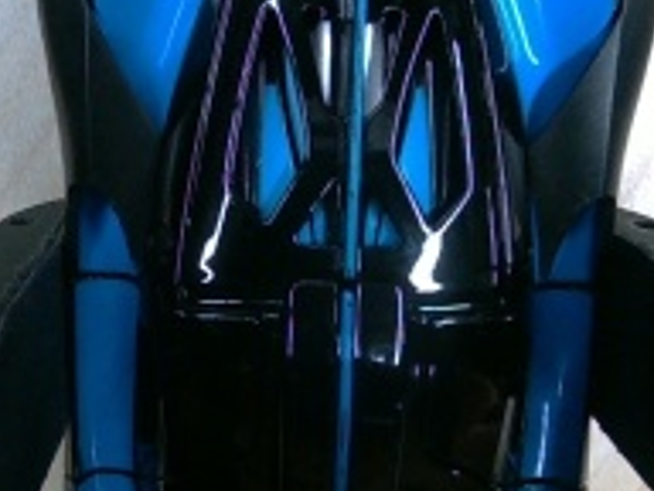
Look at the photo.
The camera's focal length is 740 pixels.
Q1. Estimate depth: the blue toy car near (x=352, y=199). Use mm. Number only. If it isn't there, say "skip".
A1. 73

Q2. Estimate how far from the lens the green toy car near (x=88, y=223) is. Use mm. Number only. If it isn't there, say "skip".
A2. skip

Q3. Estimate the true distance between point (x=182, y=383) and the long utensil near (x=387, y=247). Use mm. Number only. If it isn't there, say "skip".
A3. skip

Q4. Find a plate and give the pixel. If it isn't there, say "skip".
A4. skip

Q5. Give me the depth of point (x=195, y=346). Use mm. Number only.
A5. 75

